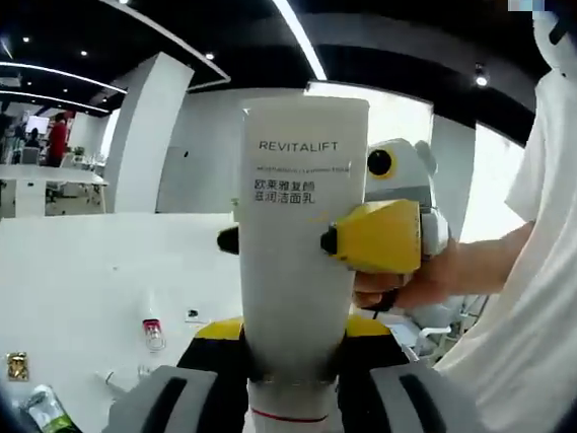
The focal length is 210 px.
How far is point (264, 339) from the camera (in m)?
0.077
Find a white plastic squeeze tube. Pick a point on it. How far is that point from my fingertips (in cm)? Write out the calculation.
Where the fingertips would meet: at (285, 301), depth ~ 12.4 cm
White plastic squeeze tube: at (305, 144), depth ~ 6.5 cm
Forward = object depth - fingertip depth = 6.5 - 12.4 = -5.9 cm
Right of the fingertips ~ 0.7 cm
Down from the fingertips ~ -7.4 cm
Total distance = sqrt(forward**2 + right**2 + down**2) = sqrt((-5.9)**2 + 0.7**2 + (-7.4)**2) = 9.5 cm
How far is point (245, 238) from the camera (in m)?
0.072
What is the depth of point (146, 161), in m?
2.261
